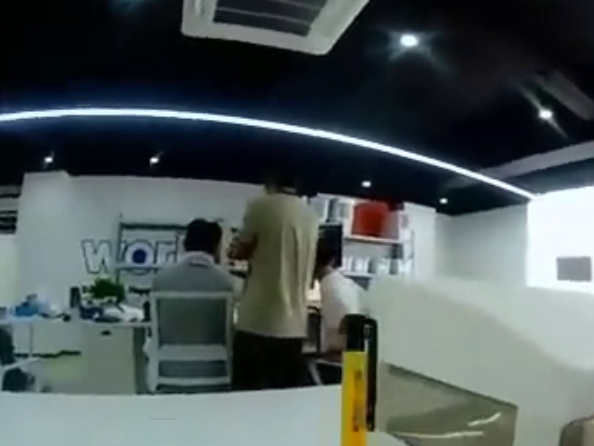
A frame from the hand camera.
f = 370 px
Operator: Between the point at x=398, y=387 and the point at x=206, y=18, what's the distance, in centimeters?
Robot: 213
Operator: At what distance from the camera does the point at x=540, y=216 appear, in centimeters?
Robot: 439
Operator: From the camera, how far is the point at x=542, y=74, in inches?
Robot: 98
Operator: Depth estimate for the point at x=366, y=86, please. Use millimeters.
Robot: 3256
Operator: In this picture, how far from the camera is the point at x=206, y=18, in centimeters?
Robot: 180
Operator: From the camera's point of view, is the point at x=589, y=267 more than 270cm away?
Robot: yes
